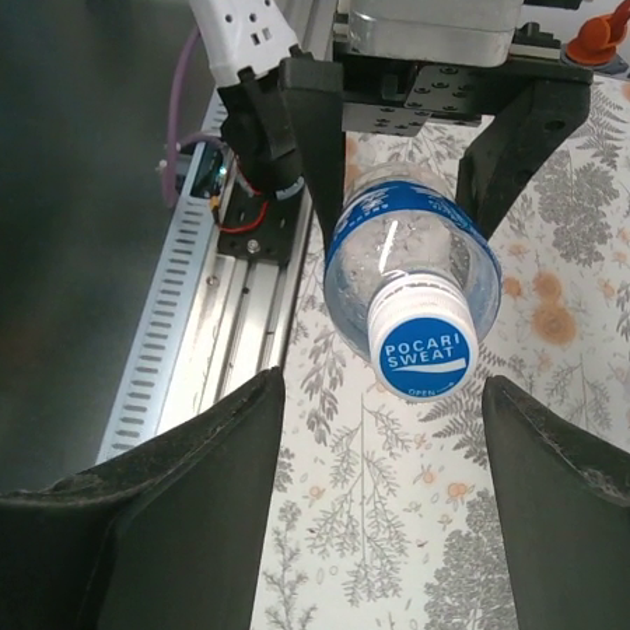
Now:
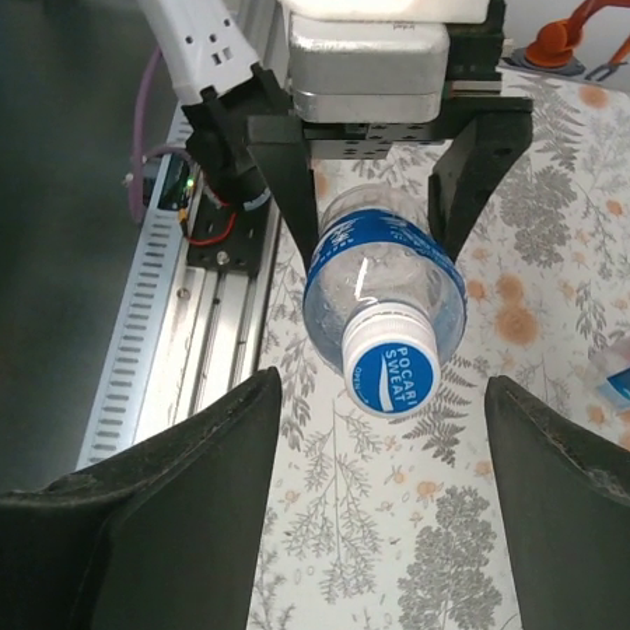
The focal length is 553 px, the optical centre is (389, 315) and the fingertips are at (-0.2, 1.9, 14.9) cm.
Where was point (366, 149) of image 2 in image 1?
[399, 120]
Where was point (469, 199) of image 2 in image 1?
[509, 179]
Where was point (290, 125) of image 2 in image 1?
[331, 71]
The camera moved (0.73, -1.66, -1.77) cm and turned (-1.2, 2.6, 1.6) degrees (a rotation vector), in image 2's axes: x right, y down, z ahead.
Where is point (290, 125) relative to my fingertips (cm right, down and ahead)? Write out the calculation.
Same point in image 1: (331, 71)
Lens distortion: small
Without the rotation = (331, 71) rotated by (1.2, -2.6, -1.6) degrees = (298, 58)
Parallax in y = 58 − 125 = -67 px
Pixels from centre = 58 − 315 = -257 px
Depth = (focal length × move down − pixels from centre × move ahead) / parallax = (553 × (-1.66) − (-257) × (-1.77)) / (-67) = (-917.98 − 454.89) / (-67) = -1372.87 / (-67) = 20.5 cm
Right of the camera = (x − centre x) × depth / focal length = (290 − 389) × 20.5 / 553 = -3.7 cm
Down from the camera = (y − centre y) × depth / focal length = (125 − 315) × 20.5 / 553 = -7.0 cm
Offset = (right, down, depth) − fingertips = (-3.7, -7.0, 20.5) − (-0.2, 1.9, 14.9) = (-3.5, -8.9, 5.6) cm
Between the fingers? no
